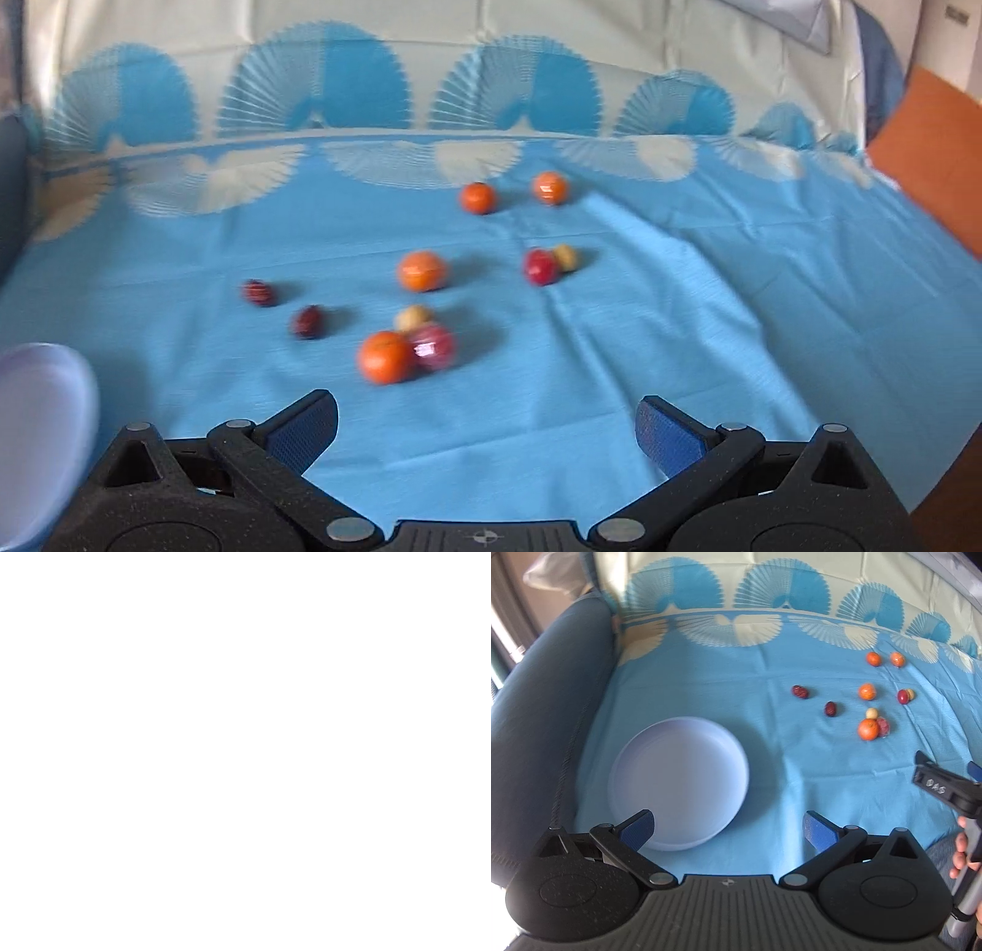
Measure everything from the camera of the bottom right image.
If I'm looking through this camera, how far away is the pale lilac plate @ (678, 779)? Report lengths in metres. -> 0.325
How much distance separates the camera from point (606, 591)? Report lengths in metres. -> 0.422
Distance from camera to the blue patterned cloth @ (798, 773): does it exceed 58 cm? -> no
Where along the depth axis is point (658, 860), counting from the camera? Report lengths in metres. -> 0.273
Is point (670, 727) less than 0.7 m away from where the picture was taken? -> yes
